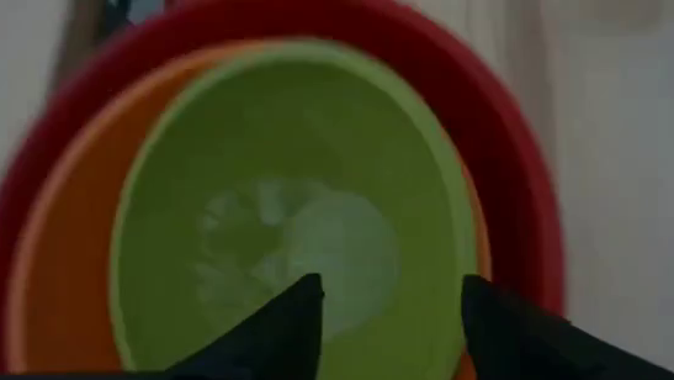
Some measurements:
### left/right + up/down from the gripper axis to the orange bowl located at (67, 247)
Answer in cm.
Shift 16.4 centimetres left and 2.4 centimetres down.

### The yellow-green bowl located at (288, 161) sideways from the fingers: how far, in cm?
From here, 5.5 centimetres left.

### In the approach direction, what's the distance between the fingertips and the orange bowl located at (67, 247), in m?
About 0.090 metres, forward only.

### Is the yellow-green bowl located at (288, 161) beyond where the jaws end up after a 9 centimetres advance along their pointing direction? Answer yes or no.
yes

